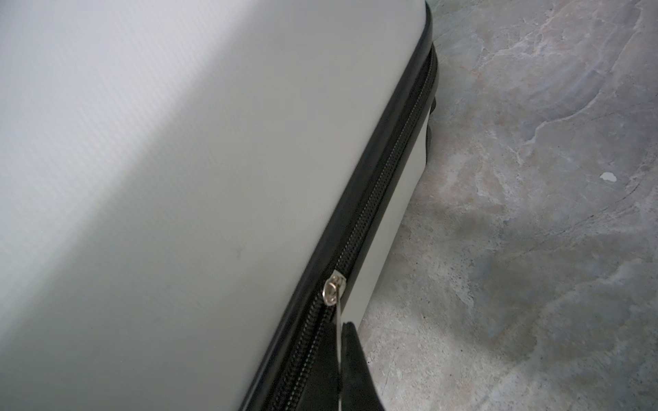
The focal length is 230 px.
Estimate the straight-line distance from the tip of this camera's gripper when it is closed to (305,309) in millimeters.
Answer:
16

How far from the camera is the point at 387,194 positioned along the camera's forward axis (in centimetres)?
12.5

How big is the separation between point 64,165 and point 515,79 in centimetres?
31.8

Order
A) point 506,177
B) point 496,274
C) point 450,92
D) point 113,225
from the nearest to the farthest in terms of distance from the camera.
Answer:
point 113,225 → point 496,274 → point 506,177 → point 450,92

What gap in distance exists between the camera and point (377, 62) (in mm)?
104

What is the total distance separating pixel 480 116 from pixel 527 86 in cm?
5.0

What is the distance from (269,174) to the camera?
0.244 feet

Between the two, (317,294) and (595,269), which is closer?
(317,294)

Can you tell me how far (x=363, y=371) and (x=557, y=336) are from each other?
166mm

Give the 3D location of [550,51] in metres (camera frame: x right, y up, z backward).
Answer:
(0.213, 0.141, -0.228)

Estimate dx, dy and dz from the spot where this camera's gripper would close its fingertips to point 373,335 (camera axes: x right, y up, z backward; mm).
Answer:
(31, -51, -95)

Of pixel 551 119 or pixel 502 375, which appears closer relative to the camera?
pixel 502 375

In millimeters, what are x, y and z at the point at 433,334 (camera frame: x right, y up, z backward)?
(75, -93, -176)

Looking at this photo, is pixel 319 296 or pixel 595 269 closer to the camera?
pixel 319 296

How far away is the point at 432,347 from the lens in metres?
0.173

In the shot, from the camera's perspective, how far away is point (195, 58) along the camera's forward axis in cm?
6.0

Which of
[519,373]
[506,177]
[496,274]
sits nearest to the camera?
[519,373]

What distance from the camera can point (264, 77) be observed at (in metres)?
0.068

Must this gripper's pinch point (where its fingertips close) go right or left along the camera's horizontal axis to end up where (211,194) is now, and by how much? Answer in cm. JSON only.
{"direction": "left", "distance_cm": 3.5}

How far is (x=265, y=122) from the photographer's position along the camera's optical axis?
0.070 metres

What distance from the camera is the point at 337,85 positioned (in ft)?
0.288

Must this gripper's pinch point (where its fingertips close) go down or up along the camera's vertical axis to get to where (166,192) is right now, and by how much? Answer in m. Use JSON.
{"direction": "up", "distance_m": 0.053}

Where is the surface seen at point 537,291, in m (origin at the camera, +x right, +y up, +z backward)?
(0.144, -0.058, -0.164)

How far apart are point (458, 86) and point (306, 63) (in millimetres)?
240

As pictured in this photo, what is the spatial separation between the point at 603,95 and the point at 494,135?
0.087 metres

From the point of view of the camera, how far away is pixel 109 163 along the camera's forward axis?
0.178 ft

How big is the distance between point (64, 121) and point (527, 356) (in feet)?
0.793
